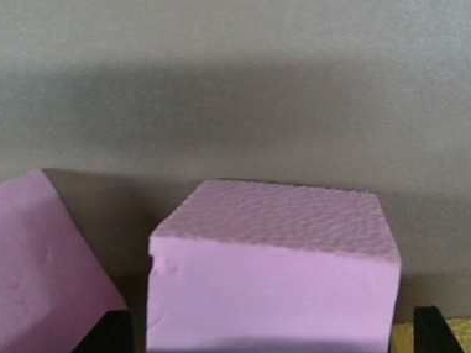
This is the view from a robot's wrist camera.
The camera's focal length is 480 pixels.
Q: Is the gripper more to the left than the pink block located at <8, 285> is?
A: Nope
